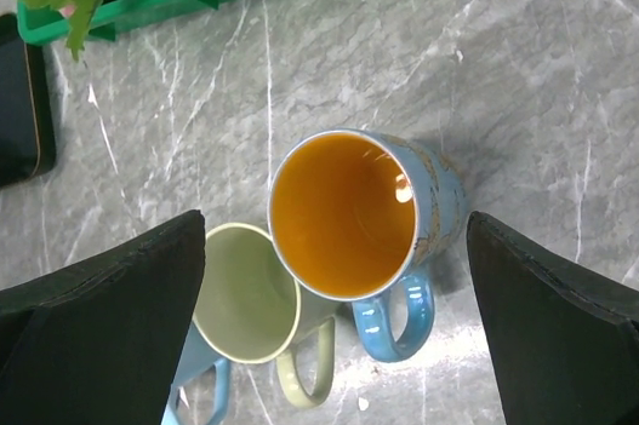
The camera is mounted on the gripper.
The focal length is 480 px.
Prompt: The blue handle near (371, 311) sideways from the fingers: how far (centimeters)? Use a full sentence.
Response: The side-to-side move that centers the gripper on the blue handle near (371, 311) is 1.5 centimeters right.

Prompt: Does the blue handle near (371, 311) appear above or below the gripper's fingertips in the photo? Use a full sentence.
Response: The blue handle near (371, 311) appears below the gripper's fingertips in the photo.

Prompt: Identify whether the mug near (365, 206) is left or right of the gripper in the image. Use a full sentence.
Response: Relative to the end effector, the mug near (365, 206) falls on the right.

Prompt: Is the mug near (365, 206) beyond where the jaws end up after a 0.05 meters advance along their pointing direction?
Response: yes

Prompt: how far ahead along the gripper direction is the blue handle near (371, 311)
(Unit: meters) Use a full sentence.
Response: The approach-axis offset between the TCP and the blue handle near (371, 311) is 0.016 meters.

